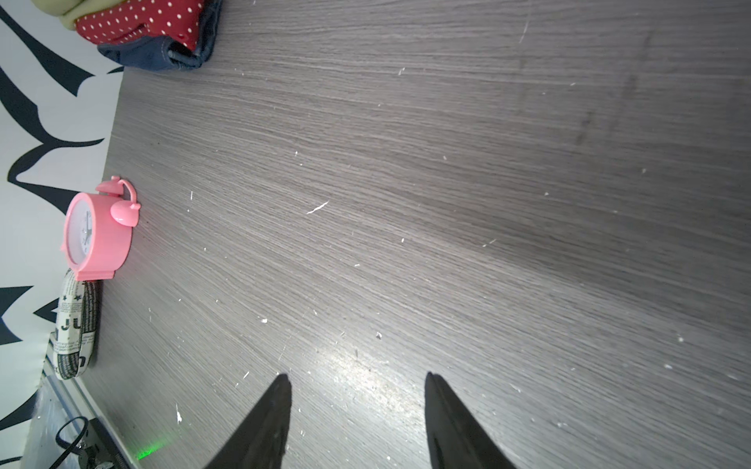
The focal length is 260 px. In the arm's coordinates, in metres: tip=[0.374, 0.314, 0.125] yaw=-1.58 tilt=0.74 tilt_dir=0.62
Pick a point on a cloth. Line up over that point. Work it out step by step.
Cloth: at (137, 18)
Spot straight below the gripper: (428, 327)
Error right in the image ≈ -0.275 m
Error up in the image ≈ 0.283 m
Image right, in the arm's axes = (cos(yaw), sin(yaw)) = (cos(-1.58), sin(-1.58)) = (-0.009, -1.000)
Image up, in the arm's axes = (-sin(yaw), cos(yaw)) = (1.000, -0.009)
Move = error right × image right + error up × image up = -0.275 × (-0.009, -1.000) + 0.283 × (1.000, -0.009) = (0.285, 0.272) m
Goal = tip + move = (0.374, 0.314) + (0.285, 0.272) = (0.659, 0.586) m
Distance to move = √(0.285² + 0.272²) = 0.394 m
Lined up to begin with (within 0.02 m)? 0.394 ≥ 0.02, so no
